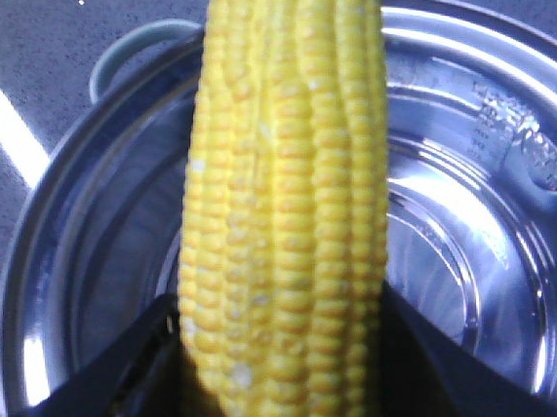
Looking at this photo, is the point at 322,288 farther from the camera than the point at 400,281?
No.

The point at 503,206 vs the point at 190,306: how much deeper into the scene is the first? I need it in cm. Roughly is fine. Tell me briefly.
That's about 11 cm.

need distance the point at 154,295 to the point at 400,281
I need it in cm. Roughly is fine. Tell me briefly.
Around 12 cm.

